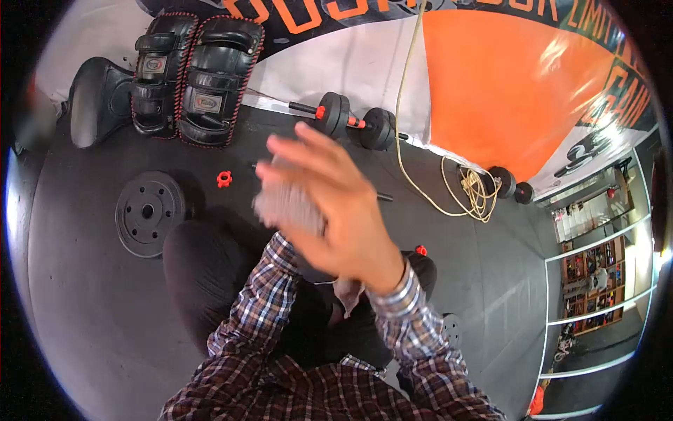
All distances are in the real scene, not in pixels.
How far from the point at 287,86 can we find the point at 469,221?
45.21 inches

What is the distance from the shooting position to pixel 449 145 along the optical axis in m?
1.143

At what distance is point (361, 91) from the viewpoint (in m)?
0.718

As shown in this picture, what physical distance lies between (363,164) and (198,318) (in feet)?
2.672

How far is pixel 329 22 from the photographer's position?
0.445 meters

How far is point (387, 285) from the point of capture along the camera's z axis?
0.655 ft

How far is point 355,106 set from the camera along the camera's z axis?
2.623 ft

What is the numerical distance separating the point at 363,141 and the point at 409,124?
28.7cm

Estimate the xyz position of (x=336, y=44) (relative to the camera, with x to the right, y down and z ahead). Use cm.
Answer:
(-0.9, -48.0, 51.8)

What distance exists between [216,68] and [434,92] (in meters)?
0.766

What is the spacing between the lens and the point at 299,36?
487 millimetres

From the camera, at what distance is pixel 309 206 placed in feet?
0.541

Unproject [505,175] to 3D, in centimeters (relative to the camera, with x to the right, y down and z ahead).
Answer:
(124.0, -21.3, 124.3)

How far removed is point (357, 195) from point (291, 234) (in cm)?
6.1

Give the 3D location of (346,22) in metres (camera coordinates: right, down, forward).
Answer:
(0.021, -0.504, 0.441)

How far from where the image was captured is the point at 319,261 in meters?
0.178

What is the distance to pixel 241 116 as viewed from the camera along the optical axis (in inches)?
26.26
